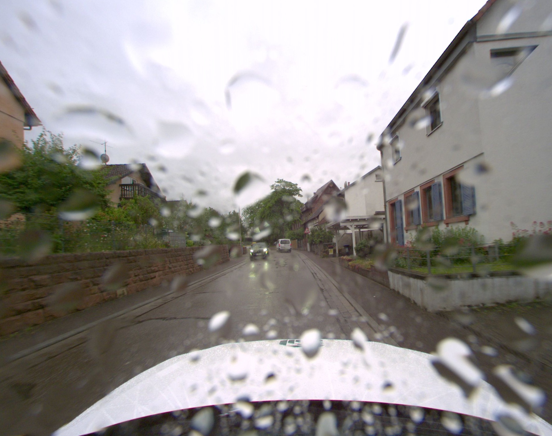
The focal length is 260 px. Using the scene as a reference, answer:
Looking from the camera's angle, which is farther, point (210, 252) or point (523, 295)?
point (210, 252)

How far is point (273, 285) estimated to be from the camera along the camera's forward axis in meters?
8.93

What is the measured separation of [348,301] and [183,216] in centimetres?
1486

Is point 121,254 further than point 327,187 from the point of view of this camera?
No

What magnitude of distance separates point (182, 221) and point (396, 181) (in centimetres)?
1401

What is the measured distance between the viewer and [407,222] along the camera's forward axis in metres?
11.9

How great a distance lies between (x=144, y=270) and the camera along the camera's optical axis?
32.5 ft

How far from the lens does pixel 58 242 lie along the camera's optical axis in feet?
24.6

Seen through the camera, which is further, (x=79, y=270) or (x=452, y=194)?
(x=452, y=194)

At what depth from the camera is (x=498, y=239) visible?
661cm

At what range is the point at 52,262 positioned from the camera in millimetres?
6493

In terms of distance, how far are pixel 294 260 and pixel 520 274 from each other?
15.8m

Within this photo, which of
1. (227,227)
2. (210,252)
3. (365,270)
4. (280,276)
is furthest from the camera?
(227,227)

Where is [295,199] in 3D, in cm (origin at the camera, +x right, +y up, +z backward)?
(483, 419, -6240)

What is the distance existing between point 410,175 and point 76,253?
39.5ft

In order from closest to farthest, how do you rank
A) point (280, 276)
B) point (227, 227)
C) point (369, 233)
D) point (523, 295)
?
point (523, 295) < point (280, 276) < point (369, 233) < point (227, 227)

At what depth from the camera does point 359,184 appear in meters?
26.0

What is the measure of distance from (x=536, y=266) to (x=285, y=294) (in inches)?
237

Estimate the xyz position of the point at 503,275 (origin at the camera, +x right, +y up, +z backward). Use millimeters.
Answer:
(4389, -1073, -4667)

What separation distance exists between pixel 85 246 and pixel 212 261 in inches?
397

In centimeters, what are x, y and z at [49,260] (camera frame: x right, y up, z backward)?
(-510, -97, -643)

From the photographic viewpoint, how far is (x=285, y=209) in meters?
60.3

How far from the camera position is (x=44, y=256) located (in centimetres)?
636
